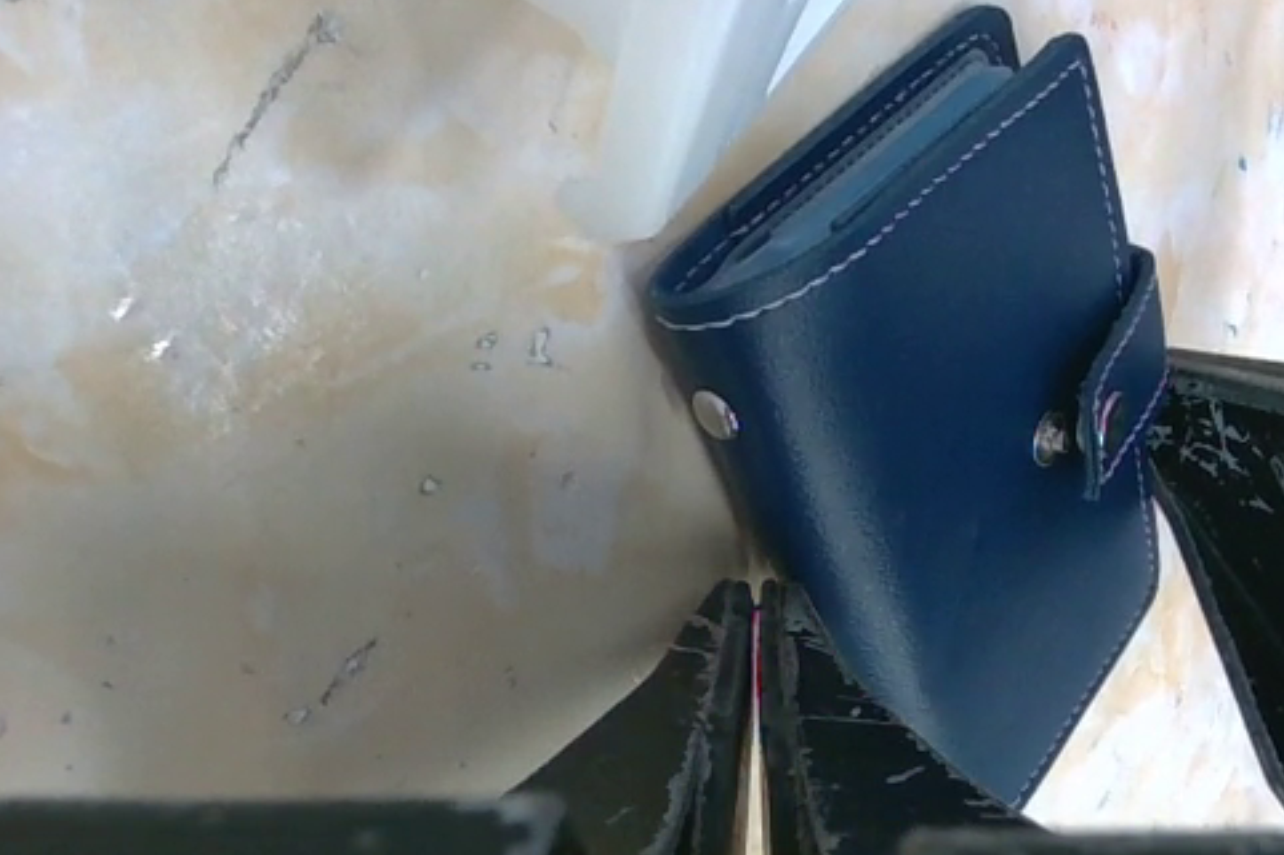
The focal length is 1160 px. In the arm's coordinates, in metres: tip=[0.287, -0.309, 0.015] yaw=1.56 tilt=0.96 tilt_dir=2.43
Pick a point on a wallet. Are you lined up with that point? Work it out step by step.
Wallet: pixel (907, 310)
Where the gripper would land if lowered straight down: (723, 598)
Gap right in the image ≈ 0.011 m
Gap up in the image ≈ 0.039 m
Image right, in the arm's axes = (cos(yaw), sin(yaw)) = (cos(1.56), sin(1.56)) = (0.011, 1.000)
Image up, in the arm's axes = (-sin(yaw), cos(yaw)) = (-1.000, 0.011)
Move = gap right · image right + gap up · image up = 0.011 · (0.011, 1.000) + 0.039 · (-1.000, 0.011) = (-0.039, 0.011) m
New position = tip + move = (0.287, -0.309) + (-0.039, 0.011) = (0.248, -0.298) m
Distance to move = √((-0.039)² + 0.011²) = 0.041 m
Lined up (within 0.02 m)? 0.041 ≥ 0.02, so no
